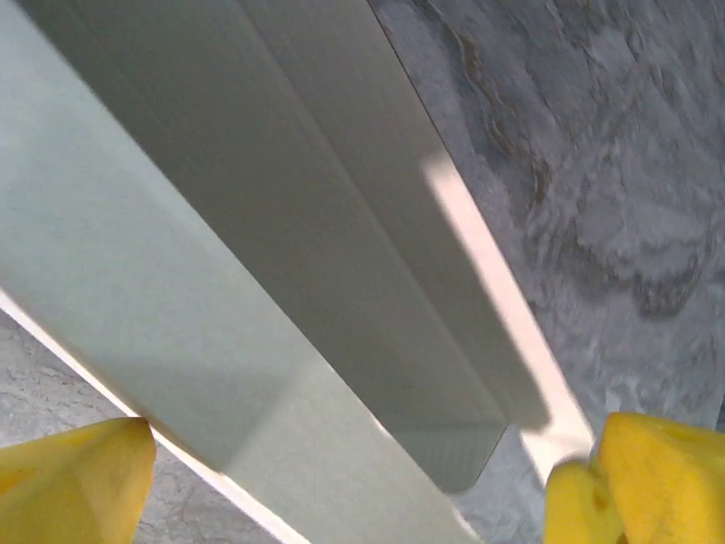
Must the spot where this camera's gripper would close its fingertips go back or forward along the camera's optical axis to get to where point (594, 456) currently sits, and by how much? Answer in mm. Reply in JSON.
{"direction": "forward", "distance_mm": 45}

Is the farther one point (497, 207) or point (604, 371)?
point (604, 371)

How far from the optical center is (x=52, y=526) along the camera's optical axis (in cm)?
6.7

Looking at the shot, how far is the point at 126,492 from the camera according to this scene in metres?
0.09

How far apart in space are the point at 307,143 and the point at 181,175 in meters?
0.06

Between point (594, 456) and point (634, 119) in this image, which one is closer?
point (594, 456)

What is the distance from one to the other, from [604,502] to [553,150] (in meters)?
0.25

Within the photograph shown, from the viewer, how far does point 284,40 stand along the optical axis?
0.21 metres

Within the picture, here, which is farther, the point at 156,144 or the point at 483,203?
the point at 483,203

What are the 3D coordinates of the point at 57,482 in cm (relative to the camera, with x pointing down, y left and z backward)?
(3.2, 4.8, -6.7)

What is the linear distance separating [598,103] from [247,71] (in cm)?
26.5

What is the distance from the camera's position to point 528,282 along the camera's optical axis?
317mm

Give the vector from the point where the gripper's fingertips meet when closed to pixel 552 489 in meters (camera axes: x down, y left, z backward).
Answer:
(0.034, -0.058, -0.048)

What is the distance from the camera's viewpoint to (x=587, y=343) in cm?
36.3

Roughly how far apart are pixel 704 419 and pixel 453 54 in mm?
498

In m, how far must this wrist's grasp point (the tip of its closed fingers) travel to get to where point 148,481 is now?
0.05

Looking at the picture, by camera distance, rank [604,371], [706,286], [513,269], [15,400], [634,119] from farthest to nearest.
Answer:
1. [706,286]
2. [604,371]
3. [634,119]
4. [513,269]
5. [15,400]

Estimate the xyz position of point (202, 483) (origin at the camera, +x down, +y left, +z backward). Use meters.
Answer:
(0.104, 0.082, -0.218)

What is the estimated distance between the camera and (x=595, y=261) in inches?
13.89

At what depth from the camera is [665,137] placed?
0.38m

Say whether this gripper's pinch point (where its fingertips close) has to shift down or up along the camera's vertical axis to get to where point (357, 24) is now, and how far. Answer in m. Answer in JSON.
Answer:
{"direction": "up", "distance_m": 0.161}

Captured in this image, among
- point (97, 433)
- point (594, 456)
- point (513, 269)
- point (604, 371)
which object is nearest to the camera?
point (97, 433)

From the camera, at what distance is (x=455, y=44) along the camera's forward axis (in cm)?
25.8

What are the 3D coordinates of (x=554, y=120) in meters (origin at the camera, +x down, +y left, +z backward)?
(-0.106, -0.130, -0.309)

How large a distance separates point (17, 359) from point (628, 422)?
208 mm

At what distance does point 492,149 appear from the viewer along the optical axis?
0.28 m

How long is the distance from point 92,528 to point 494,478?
307mm
